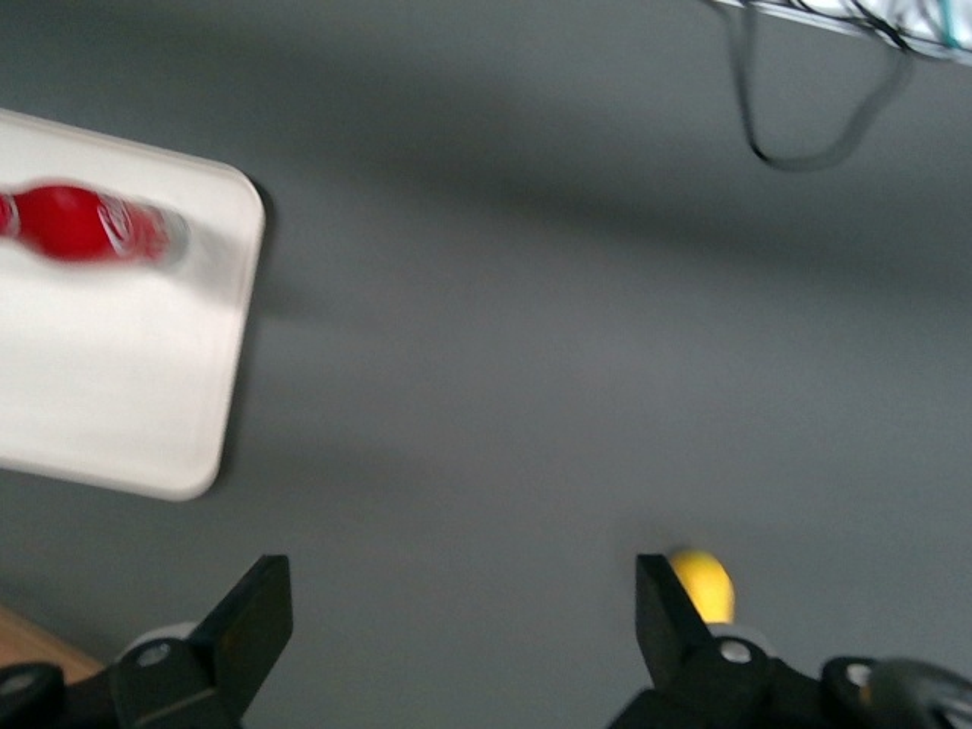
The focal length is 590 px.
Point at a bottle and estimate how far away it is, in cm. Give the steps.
Pixel: (84, 227)
Opposite edges: (87, 189), (87, 263)
Size in the image = 263 − 189 = 74 px
Real size ≈ 4.4 cm
Depth = focal length × real size ÷ size in the image = 590 × 4.4 ÷ 74 = 35.1 cm
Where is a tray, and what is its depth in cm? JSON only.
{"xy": [123, 381], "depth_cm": 46.8}
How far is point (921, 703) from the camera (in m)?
0.082
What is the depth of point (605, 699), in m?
0.534
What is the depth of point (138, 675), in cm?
9.3
